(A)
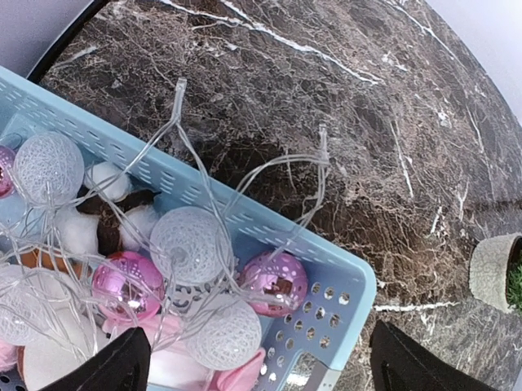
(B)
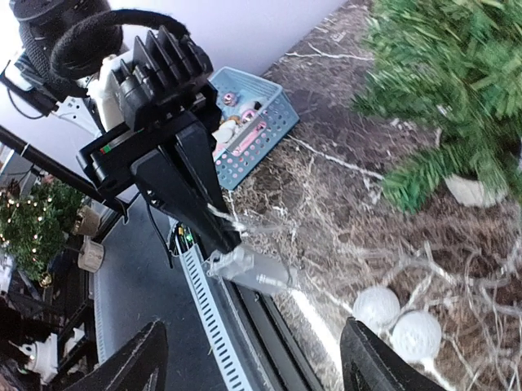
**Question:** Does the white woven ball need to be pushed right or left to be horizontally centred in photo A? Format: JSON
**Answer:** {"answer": "right"}

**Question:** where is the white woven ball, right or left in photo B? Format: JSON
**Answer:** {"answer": "right"}

